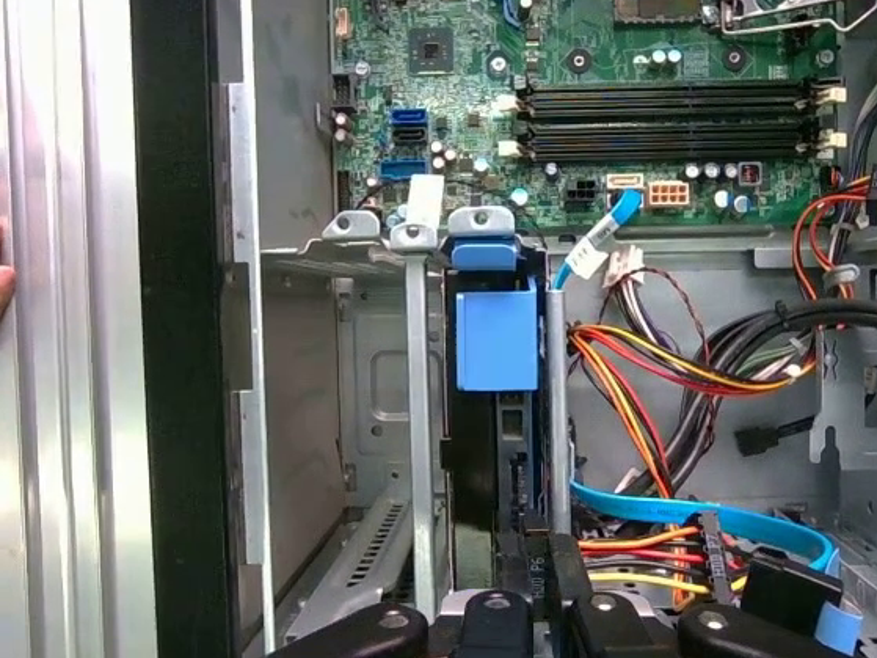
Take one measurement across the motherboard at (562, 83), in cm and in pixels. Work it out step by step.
True size ≈ 23.1 cm
Edge pixels: (334, 83), (826, 83)
Apparent size = 826 - 334 = 492 px
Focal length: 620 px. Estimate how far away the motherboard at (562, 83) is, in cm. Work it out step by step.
Distance = focal length * true size / apparent size = 620 * 23.1 / 492 = 29.1 cm
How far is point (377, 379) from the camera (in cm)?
32.0
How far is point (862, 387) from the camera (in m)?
0.261
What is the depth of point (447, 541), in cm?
17.0
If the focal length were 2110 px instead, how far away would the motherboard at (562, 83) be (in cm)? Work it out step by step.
Distance = focal length * true size / apparent size = 2110 * 23.1 / 492 = 99.1 cm
